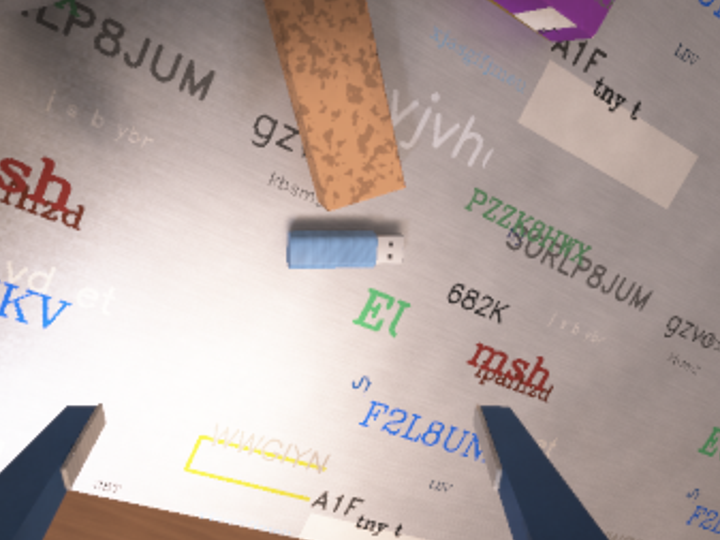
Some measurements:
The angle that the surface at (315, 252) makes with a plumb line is 90 deg.
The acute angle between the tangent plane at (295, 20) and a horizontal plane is 0 deg.
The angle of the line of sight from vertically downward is 24 deg.
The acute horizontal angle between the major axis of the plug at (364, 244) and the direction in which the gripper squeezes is 3 deg.
